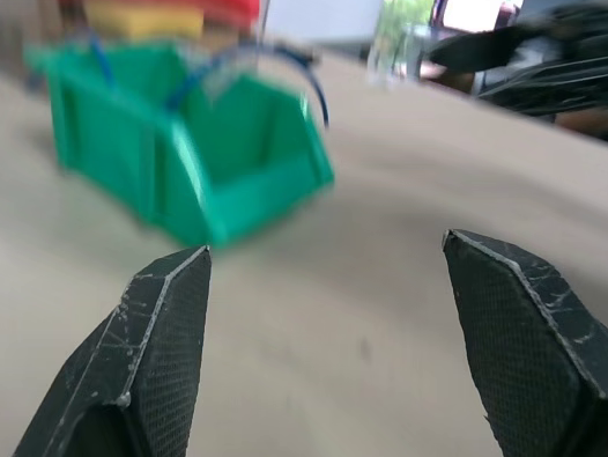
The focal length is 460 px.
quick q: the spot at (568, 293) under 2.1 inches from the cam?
no
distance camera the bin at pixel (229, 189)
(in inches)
10
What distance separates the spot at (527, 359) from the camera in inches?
3
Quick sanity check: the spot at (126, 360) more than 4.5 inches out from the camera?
no
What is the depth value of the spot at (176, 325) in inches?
3
